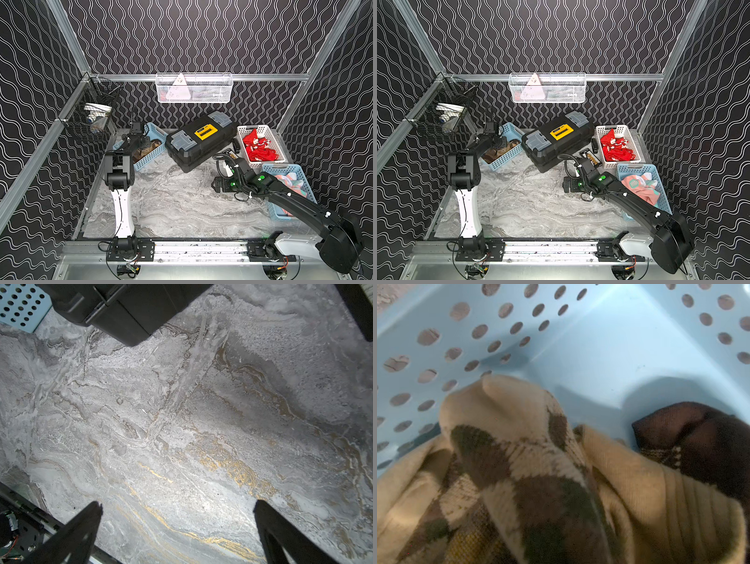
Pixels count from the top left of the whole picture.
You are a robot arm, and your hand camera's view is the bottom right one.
Checking alignment with the dark brown sock located at column 725, row 451: does the arm go left or right? right
Move the end effector until it points at the light blue perforated plastic basket located at column 594, row 324 — how far in each direction, sideways and vertical? 0.020m to the right / 0.063m up
tcp to the dark brown sock located at column 725, row 451 along the approach axis, how far 0.011m
Would you say the end effector should go up or down, in its camera view, to point directly at the dark brown sock located at column 725, row 451? up
